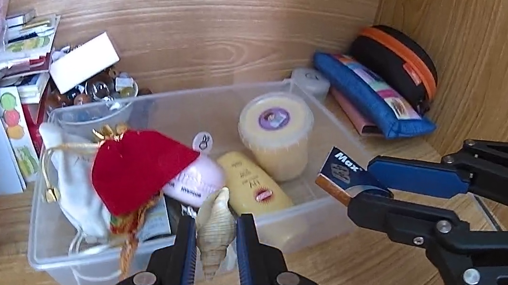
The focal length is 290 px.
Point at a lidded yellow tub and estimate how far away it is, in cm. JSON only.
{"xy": [275, 133], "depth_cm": 24.7}
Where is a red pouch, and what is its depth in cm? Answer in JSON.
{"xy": [135, 171], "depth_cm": 20.6}
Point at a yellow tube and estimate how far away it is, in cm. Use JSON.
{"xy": [256, 187], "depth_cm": 24.9}
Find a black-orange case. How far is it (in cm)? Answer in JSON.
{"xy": [399, 63], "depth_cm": 34.0}
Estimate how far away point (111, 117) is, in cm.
27.1
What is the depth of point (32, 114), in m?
0.238
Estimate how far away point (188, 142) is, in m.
0.320
